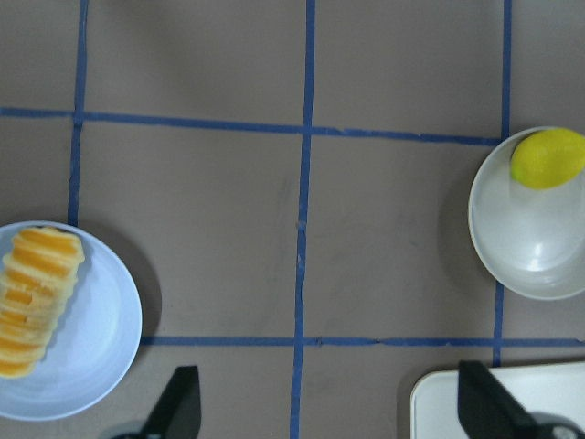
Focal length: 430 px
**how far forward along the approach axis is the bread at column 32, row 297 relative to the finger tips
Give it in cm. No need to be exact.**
About 24 cm.

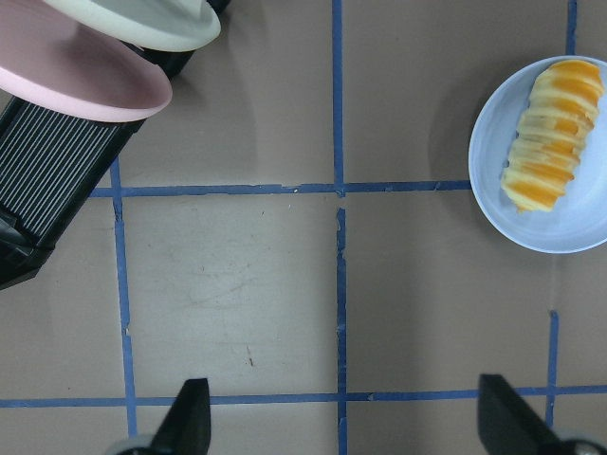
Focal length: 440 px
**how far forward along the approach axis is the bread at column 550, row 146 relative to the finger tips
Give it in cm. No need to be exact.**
About 28 cm.

